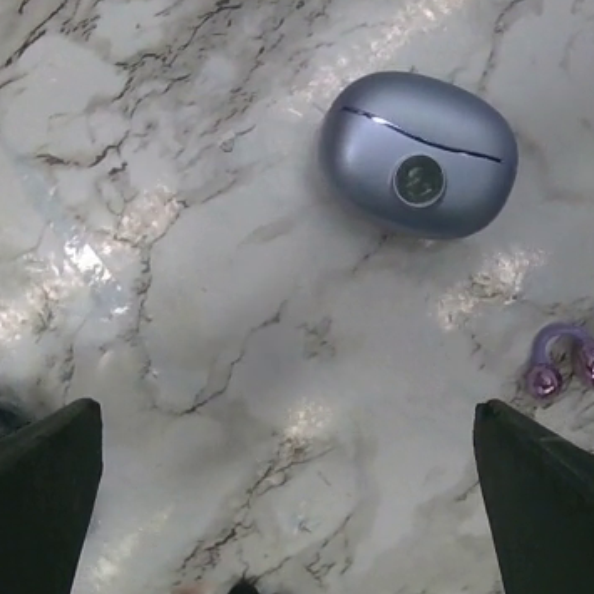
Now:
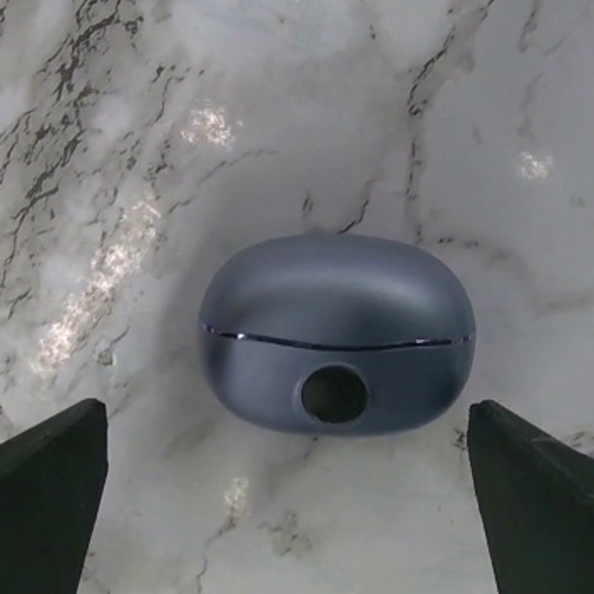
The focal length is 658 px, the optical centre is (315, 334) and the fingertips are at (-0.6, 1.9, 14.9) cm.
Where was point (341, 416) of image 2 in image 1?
[420, 199]
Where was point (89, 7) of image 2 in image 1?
out of view
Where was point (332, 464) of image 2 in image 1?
[372, 283]
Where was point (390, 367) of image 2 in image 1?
[460, 169]
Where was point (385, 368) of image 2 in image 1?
[457, 169]
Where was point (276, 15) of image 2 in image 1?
out of view
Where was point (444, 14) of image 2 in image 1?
out of view
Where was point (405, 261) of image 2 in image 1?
[482, 105]
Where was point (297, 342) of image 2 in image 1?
[402, 130]
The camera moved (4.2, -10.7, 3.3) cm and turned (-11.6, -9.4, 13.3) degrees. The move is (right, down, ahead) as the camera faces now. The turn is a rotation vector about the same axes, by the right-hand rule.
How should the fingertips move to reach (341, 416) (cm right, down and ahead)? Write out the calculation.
Match in image 1: (420, 199)
Lens distortion: small
Corrected for the turn = (420, 199) rotated by (11.6, 9.4, -13.3) degrees = (491, 8)
Disparity in y = 8 - 416 = -408 px
Pixels from centre = 8 - 334 = -326 px
Depth = (focal length * move down - pixels from centre * move ahead) / disparity = (658 * (-10.7) - (-326) * 3.3) / (-408) = (-7040.6 - (-1075.8)) / (-408) = -5964.8 / (-408) = 14.6 cm
Right of the camera = (x - centre x) * depth / focal length = (341 - 315) * 14.6 / 658 = 0.6 cm
Down from the camera = (y - centre y) * depth / focal length = (416 - 334) * 14.6 / 658 = 1.8 cm
From the fingertips = (right, down, depth) - fingertips = (0.6, 1.8, 14.6) - (-0.6, 1.9, 14.9) = (1.2, -0.1, -0.3) cm
Would the fingertips close on that exact spot? yes
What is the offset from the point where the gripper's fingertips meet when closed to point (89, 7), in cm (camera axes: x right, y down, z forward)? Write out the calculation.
Match in image 1: out of view, so can't triangulate
Depth ≈ 14.2 cm
Right of the camera = (x - centre x) * depth / focal length = (89 - 315) * 14.2 / 658 = -4.9 cm
Down from the camera = (y - centre y) * depth / focal length = (7 - 334) * 14.2 / 658 = -7.1 cm
From the fingertips = (right, down, depth) - fingertips = (-4.9, -7.1, 14.2) - (-0.6, 1.9, 14.9) = (-4.3, -9.0, -0.7) cm
Would the fingertips close on that exact spot? no
